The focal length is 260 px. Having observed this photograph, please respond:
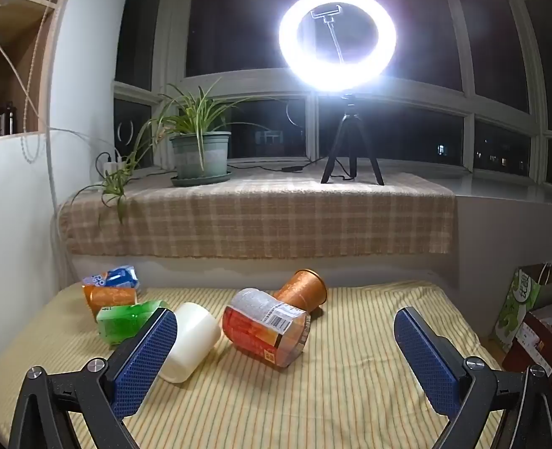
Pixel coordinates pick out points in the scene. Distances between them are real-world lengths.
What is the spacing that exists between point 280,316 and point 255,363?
0.277ft

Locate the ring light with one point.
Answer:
(337,39)

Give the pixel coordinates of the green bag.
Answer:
(518, 308)

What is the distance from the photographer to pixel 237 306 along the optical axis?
317 mm

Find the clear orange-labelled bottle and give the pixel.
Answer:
(268, 329)

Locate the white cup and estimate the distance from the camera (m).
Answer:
(190, 344), 0.277 m

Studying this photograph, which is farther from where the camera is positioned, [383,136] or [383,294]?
[383,136]

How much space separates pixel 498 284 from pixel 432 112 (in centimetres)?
96.7

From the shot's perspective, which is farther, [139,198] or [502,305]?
[502,305]

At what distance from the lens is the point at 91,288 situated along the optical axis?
392 millimetres

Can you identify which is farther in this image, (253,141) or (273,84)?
(253,141)

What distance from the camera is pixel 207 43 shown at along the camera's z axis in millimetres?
1017

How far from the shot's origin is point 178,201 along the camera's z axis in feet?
1.541

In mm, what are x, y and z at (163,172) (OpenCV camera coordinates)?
(-510, -238, 1073)

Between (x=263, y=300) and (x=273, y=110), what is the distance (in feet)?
3.390

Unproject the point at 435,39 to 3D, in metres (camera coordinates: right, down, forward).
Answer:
(0.853, -1.027, 0.933)

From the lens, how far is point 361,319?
38.0 centimetres

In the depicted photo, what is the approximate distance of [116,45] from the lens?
0.618 m

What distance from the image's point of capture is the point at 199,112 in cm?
52.8

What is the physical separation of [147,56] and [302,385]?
1378 millimetres

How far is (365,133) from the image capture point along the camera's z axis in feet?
1.616

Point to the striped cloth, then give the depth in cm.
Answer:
(333,417), 21.9 cm
